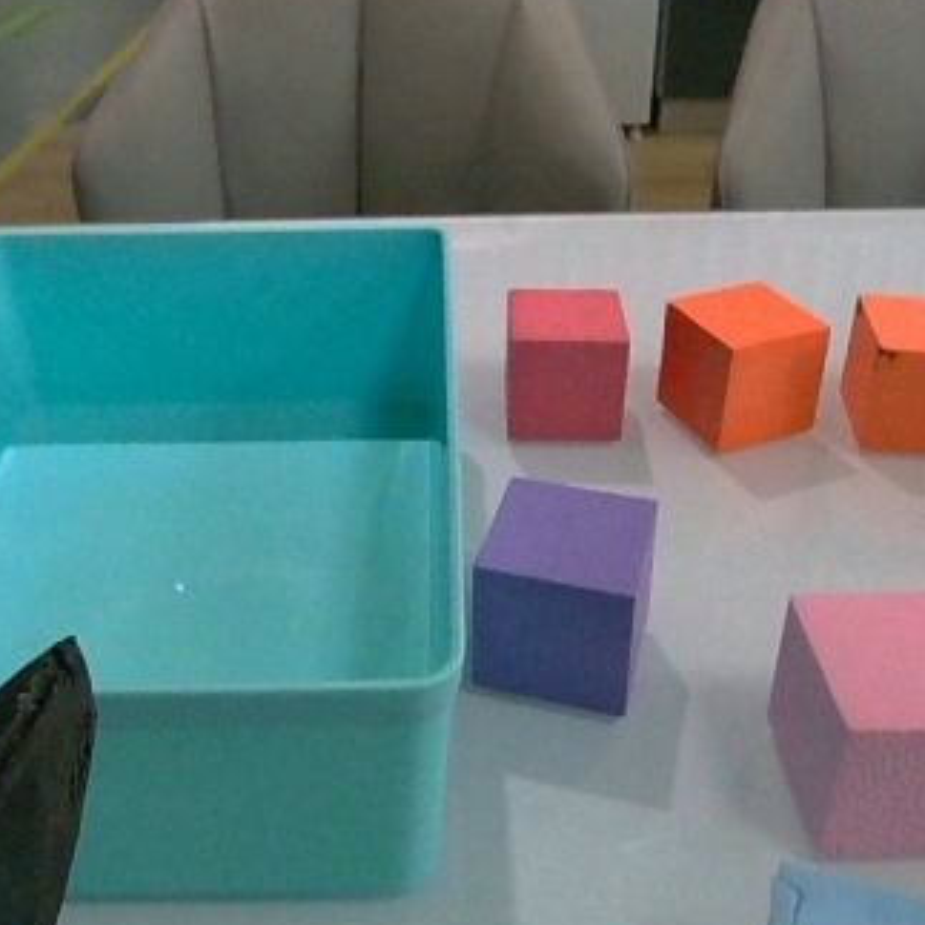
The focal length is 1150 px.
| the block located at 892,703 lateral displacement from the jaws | right: 134 millimetres |
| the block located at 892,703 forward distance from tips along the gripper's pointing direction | 174 millimetres |
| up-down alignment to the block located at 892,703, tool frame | down: 186 millimetres |
